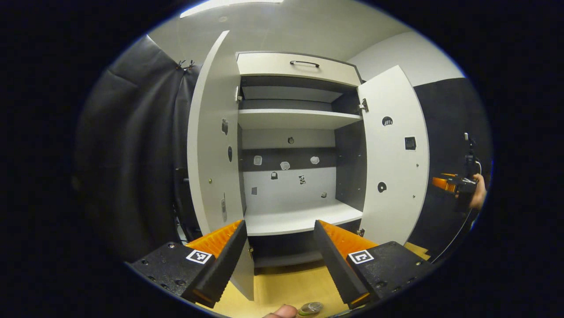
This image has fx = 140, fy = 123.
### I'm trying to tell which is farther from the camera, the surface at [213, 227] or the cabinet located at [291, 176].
The cabinet located at [291, 176]

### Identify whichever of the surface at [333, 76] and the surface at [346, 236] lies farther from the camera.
The surface at [333, 76]

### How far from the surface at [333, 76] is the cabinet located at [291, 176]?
Approximately 54.4 centimeters

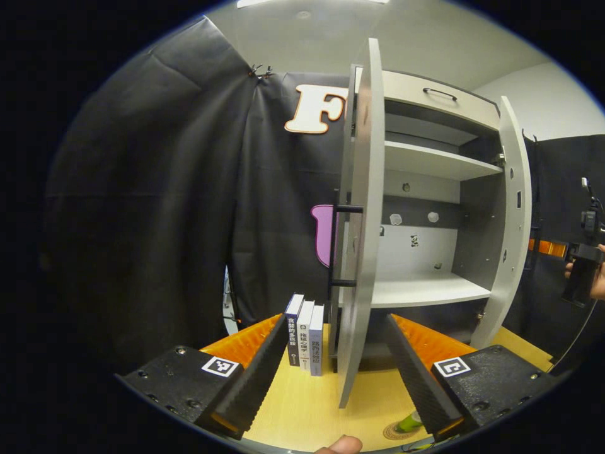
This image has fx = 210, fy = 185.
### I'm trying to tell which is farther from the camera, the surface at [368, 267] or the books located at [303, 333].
The books located at [303, 333]

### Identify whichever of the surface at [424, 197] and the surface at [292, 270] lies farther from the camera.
The surface at [292, 270]

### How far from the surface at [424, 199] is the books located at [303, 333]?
Approximately 65.5 centimeters

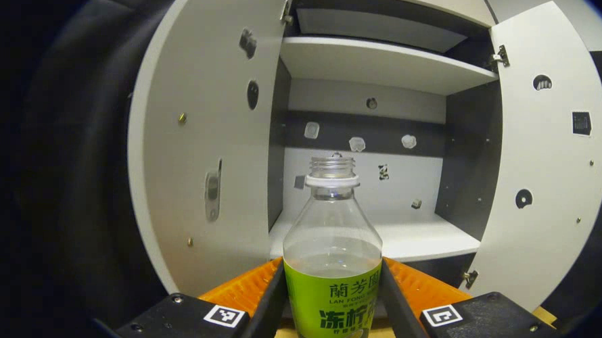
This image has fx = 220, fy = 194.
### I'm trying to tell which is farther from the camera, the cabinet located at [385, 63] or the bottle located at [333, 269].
The cabinet

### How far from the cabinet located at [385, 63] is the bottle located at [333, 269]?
Approximately 46.3 centimeters

